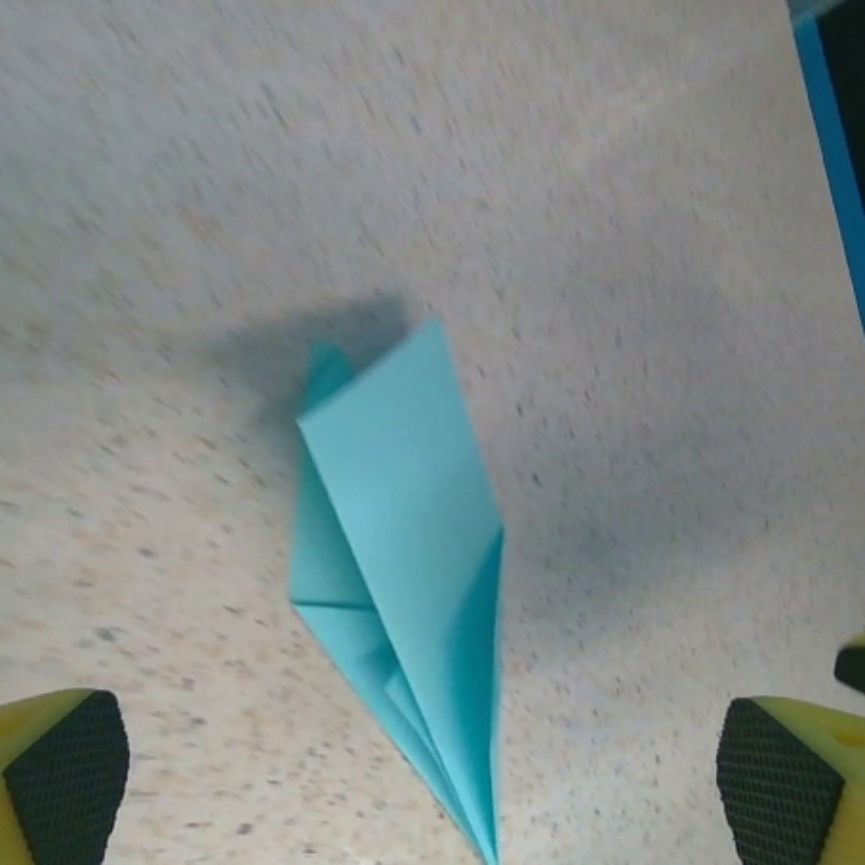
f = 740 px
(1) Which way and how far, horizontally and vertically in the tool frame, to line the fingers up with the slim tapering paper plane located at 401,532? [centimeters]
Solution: 0.7 cm to the left; 6.4 cm down.
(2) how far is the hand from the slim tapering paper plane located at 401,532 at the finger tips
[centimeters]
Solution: 15.8 cm.
